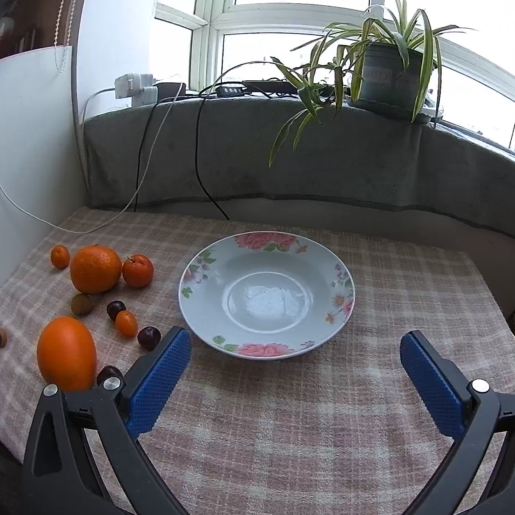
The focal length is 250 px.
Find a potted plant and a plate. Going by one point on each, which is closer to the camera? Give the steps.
Potted plant: pixel (391, 74), depth: about 27.6 cm
Plate: pixel (194, 283), depth: about 24.8 cm
Compare the depths: 24.8 < 27.6
Answer: plate
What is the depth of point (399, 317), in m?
0.27
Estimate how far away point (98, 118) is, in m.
0.33
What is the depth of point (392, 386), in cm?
19.6
